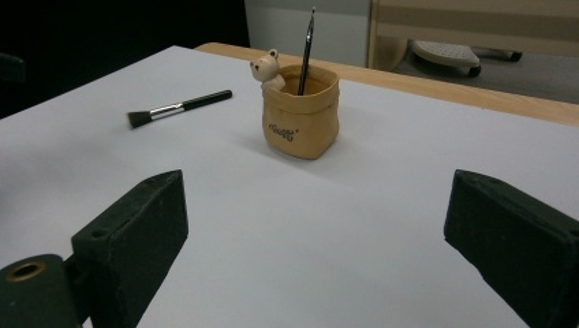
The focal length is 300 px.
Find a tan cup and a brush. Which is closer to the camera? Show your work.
Tan cup: at (301, 116), depth ~ 28.2 cm
Brush: at (139, 118), depth ~ 40.2 cm
Comparison: 28.2 < 40.2
Closer: tan cup
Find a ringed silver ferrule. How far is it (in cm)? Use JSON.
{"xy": [163, 112], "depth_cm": 41.4}
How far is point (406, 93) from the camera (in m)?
0.404
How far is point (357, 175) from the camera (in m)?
0.294
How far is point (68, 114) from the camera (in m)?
0.454
